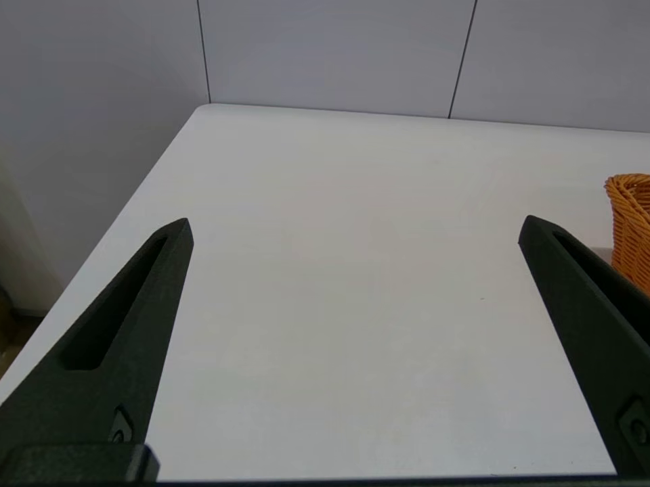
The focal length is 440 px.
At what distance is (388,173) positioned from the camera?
57.2cm

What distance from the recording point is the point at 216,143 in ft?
1.965

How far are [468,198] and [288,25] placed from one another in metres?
0.359

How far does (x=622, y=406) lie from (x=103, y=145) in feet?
2.808

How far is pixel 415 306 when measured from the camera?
1.291 ft

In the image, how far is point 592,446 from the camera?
11.86 inches

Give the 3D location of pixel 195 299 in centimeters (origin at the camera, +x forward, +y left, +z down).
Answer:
(37.9, 11.2, 4.9)

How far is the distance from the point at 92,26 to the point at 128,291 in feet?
2.337

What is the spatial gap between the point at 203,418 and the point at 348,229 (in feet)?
0.806

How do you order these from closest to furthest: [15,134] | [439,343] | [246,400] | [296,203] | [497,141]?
1. [246,400]
2. [439,343]
3. [296,203]
4. [497,141]
5. [15,134]

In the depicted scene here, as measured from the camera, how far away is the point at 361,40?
64.3cm

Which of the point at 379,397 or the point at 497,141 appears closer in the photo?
the point at 379,397

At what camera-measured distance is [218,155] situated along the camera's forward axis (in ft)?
1.879

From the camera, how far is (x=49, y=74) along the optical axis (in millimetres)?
701

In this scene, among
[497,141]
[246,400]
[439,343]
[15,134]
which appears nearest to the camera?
[246,400]

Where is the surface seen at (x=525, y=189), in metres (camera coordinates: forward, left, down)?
(0.567, -0.263, -0.071)

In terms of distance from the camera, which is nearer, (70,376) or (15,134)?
(70,376)

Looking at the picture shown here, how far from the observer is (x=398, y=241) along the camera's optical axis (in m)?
0.462

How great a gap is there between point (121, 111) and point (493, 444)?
2.389ft

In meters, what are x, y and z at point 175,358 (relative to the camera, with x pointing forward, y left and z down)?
(0.332, 0.114, 0.088)

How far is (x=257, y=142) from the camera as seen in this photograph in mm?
608

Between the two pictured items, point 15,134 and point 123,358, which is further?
point 15,134

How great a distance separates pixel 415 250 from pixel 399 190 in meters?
0.114
